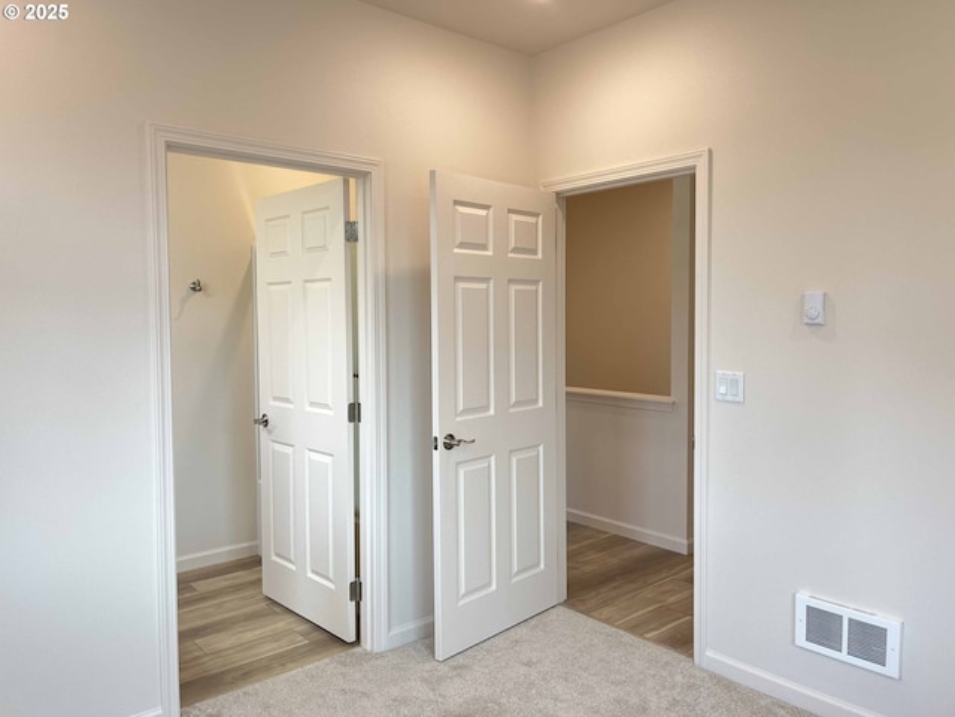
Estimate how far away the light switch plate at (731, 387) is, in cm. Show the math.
Opposite edges: (729, 371), (730, 403)
True size ≈ 12.8 cm
Size in the image = √((730 − 729)² + (403 − 371)²) = 32 px
Focal length ≈ 700 px
Distance = focal length × true size / size in the image = 700 × 12.8 / 32 = 280.0 cm
